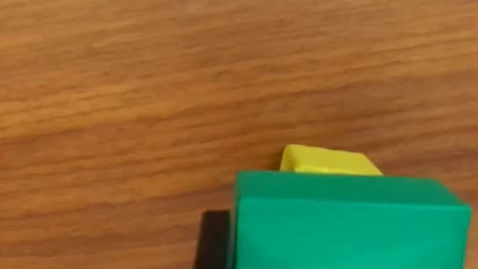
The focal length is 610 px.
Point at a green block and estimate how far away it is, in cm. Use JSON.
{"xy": [348, 249], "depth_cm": 15.2}
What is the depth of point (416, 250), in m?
0.153
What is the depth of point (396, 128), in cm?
21.4
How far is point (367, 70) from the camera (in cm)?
20.9
